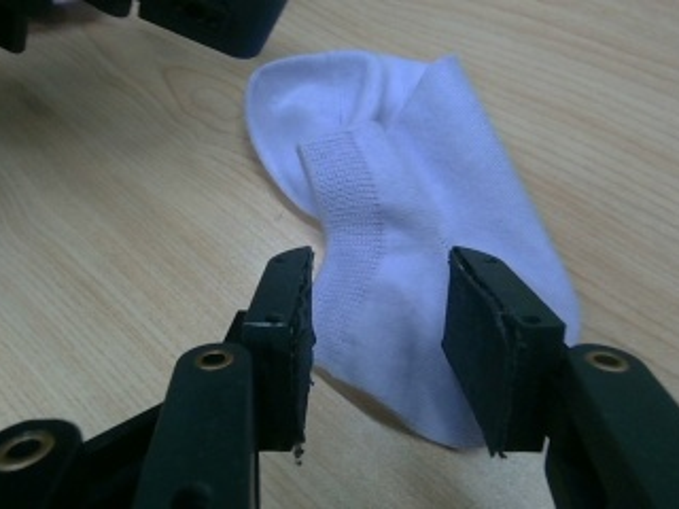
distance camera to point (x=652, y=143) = 159 mm
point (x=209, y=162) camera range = 163 mm
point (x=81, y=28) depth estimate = 204 mm
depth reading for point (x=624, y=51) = 182 mm
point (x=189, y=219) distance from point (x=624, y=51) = 180 mm
